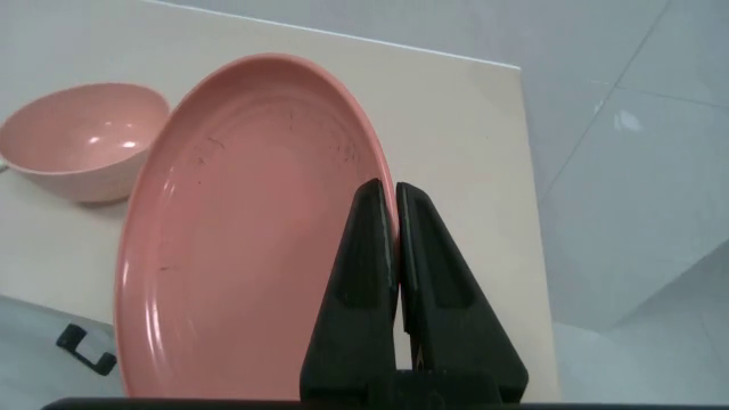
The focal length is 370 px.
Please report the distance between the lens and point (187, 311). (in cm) 18.5 cm
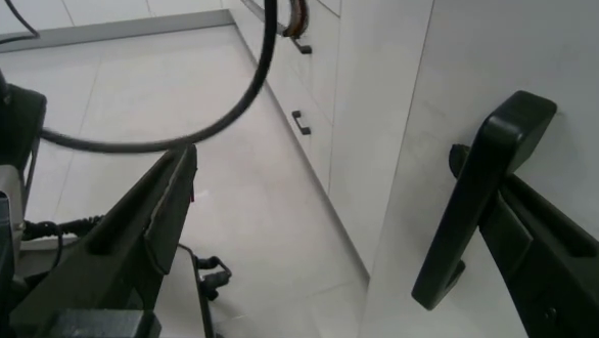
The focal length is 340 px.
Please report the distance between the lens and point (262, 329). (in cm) 73.9 cm
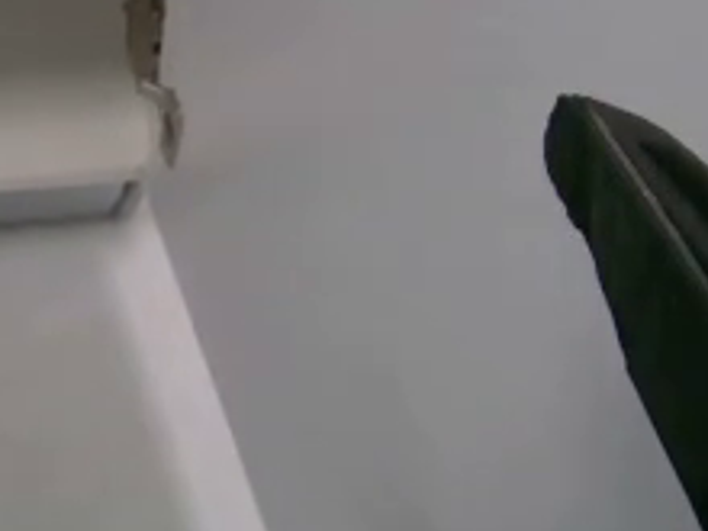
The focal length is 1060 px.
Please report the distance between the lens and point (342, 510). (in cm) 52.8 cm
